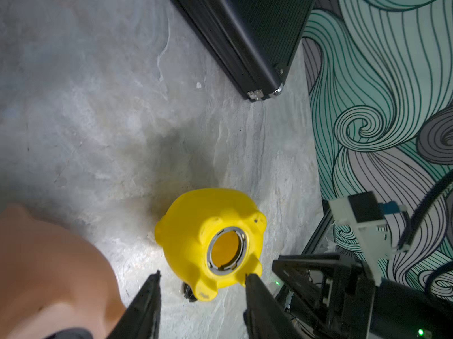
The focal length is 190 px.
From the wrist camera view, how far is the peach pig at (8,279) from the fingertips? ~94mm
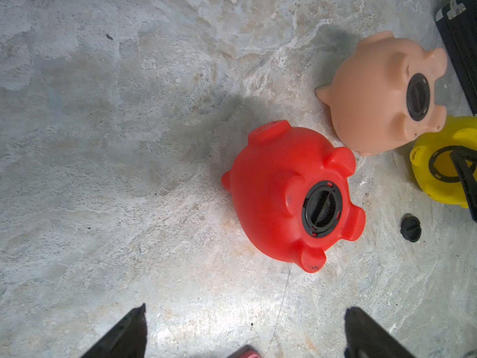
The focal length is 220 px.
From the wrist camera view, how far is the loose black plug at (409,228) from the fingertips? ~348mm
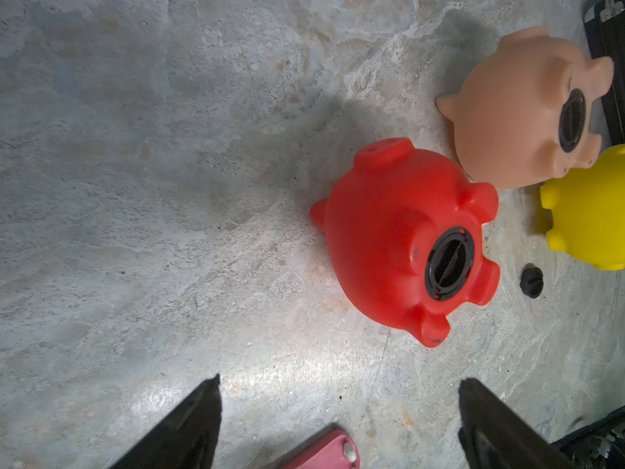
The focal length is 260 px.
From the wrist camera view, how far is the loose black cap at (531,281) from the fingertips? ~345mm
